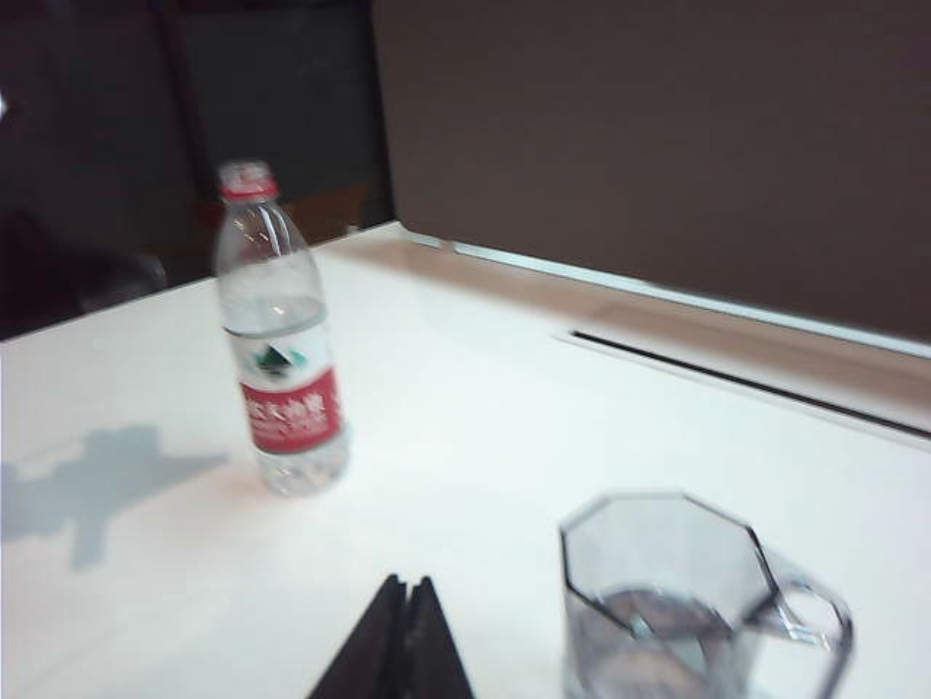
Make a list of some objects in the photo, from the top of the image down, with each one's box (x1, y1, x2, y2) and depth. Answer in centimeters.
plastic water bottle: [215, 162, 348, 495], 41.2 cm
clear glass mug: [560, 494, 852, 699], 31.1 cm

